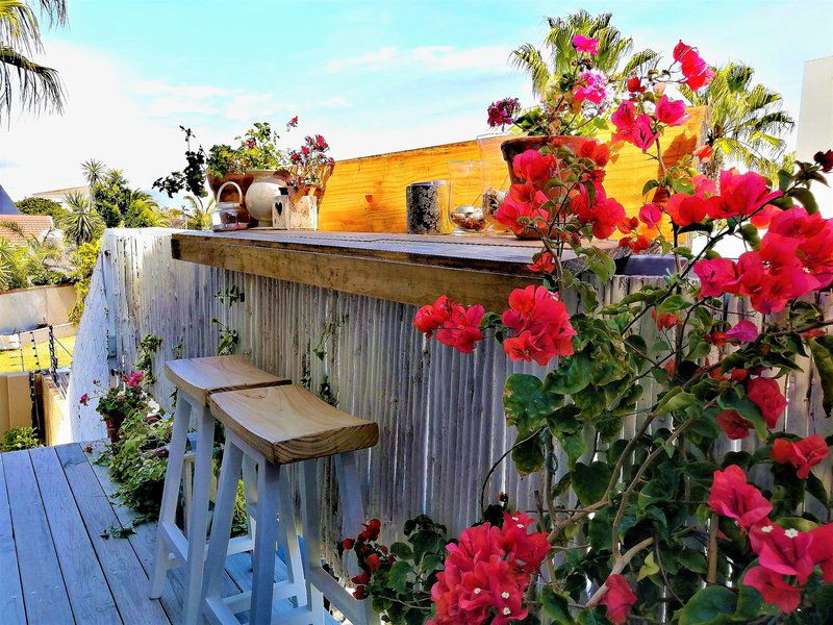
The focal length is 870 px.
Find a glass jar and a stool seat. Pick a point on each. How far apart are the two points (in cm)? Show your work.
Glass jar: pixel (467, 197), depth ~ 246.5 cm
Stool seat: pixel (292, 424), depth ~ 211.2 cm
Difference across the image ~ 74.3 cm
Depth difference = 246.5 - 211.2 = 35.3 cm
Distance = sqrt(difference across the image**2 + depth difference**2) = sqrt(74.3**2 + 35.3**2) = 82.3 cm
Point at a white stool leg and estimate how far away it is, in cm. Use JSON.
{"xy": [170, 495], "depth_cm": 280.6}
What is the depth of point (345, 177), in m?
3.21
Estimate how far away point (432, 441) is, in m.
2.06
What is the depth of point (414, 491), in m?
2.13
